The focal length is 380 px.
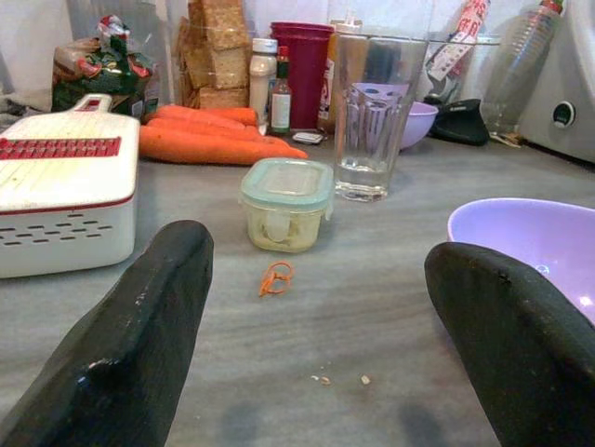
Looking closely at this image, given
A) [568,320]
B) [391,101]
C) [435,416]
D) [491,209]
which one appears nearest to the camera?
[568,320]

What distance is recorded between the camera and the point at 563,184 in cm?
47.1

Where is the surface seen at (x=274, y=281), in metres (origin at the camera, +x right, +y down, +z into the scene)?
(-0.016, 0.037, 0.240)

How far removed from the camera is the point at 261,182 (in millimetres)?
272

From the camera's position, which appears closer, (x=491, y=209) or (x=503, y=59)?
(x=491, y=209)

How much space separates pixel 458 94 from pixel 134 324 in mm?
706

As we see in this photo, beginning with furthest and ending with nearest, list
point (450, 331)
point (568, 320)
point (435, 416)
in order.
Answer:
point (435, 416), point (450, 331), point (568, 320)

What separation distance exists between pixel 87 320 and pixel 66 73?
20.16 inches

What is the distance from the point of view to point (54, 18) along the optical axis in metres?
0.599

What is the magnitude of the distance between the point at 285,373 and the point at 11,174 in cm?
19.4

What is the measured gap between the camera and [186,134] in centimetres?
42.1

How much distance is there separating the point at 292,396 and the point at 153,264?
0.116 metres

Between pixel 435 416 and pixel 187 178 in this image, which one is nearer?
pixel 435 416

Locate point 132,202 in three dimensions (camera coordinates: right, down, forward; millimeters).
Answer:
(-97, -12, 217)

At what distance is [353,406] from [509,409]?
0.103m

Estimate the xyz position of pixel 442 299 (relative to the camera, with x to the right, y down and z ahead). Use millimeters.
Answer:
(37, 20, 98)

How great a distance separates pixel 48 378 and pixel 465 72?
72.0cm

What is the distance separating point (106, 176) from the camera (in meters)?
0.229

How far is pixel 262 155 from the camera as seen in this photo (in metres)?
0.427

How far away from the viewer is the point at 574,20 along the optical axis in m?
0.524

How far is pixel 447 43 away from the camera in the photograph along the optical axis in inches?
24.99

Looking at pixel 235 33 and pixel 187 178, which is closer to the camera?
pixel 187 178

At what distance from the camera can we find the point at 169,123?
0.444 m
